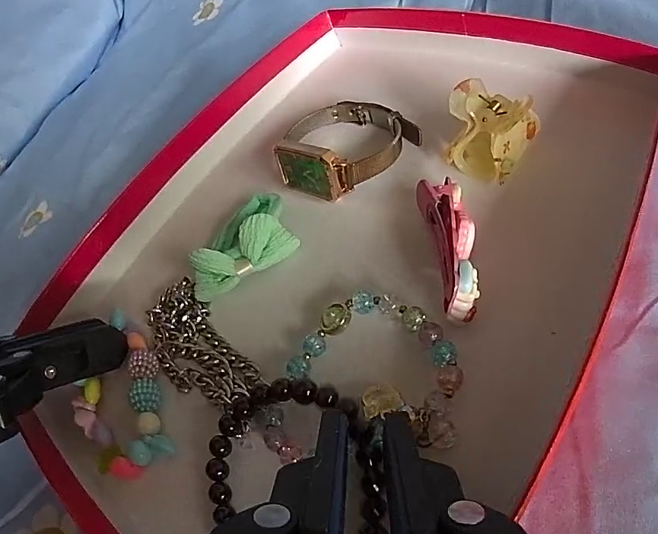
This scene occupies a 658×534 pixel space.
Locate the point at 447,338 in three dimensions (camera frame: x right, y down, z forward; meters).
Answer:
(0.037, 0.022, 0.141)

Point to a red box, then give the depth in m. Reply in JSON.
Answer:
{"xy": [567, 256], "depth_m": 0.142}

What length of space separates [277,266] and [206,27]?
0.39 meters

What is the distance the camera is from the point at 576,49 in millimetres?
192

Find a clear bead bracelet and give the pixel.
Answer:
(384,329)

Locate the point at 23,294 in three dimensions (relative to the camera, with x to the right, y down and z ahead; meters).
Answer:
(-0.228, 0.016, 0.295)

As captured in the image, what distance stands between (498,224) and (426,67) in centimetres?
12.4

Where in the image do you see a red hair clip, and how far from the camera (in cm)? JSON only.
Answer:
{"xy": [452, 246], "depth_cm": 14.6}

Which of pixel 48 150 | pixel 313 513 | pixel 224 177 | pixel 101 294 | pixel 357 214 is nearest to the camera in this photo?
pixel 313 513

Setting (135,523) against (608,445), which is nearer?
(608,445)

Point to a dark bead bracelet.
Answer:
(224, 466)

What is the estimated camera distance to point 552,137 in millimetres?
179

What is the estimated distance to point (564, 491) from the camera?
0.10 metres

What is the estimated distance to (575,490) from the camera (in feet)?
0.33

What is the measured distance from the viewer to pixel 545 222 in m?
0.15

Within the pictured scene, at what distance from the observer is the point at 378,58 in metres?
0.26

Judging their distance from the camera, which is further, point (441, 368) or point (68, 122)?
point (68, 122)

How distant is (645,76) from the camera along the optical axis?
17.2 centimetres

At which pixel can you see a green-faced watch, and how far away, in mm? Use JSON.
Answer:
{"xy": [316, 173], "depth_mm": 194}

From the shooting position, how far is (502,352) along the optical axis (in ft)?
0.43

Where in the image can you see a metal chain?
(205, 360)

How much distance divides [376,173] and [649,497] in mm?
159

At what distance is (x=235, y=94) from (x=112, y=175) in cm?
15.2
